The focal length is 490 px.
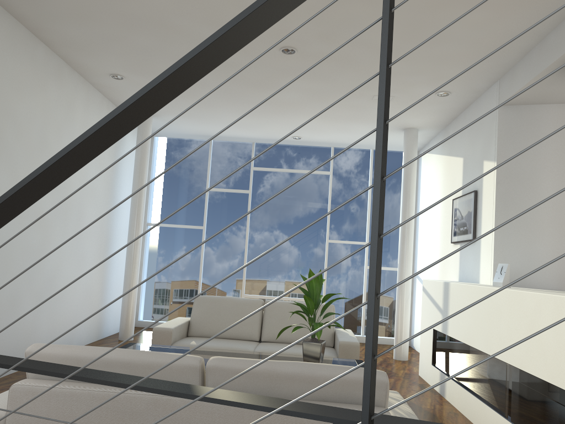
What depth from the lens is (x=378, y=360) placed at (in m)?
4.86

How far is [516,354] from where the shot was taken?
2.50 meters

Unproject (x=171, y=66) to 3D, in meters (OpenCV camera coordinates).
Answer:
(-0.14, -0.21, 0.63)

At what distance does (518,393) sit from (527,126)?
2.07m

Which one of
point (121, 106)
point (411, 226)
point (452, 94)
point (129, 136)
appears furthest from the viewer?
point (129, 136)

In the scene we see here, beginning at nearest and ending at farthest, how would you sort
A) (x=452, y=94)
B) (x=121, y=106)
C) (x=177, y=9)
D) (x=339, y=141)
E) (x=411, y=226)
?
(x=121, y=106) < (x=177, y=9) < (x=452, y=94) < (x=411, y=226) < (x=339, y=141)

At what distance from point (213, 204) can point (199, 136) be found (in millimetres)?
864

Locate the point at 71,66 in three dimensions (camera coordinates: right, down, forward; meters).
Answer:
(-1.74, -1.31, 4.04)

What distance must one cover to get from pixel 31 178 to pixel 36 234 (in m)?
3.36

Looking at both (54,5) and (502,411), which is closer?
(502,411)

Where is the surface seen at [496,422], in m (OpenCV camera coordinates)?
(1.17, 1.08, 2.68)

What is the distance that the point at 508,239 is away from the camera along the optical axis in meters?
3.61

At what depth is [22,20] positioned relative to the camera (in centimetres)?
326

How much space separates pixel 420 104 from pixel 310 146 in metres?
2.05

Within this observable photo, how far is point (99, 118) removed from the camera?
15.3ft

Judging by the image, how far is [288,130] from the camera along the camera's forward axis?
553cm

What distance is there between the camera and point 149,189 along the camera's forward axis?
6.19 metres

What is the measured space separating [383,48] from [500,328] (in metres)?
2.54

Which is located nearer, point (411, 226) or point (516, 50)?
point (516, 50)

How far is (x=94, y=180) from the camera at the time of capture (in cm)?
464

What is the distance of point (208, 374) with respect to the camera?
1.67m

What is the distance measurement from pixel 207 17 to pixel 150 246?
12.1ft

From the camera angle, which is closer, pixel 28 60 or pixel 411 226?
pixel 28 60
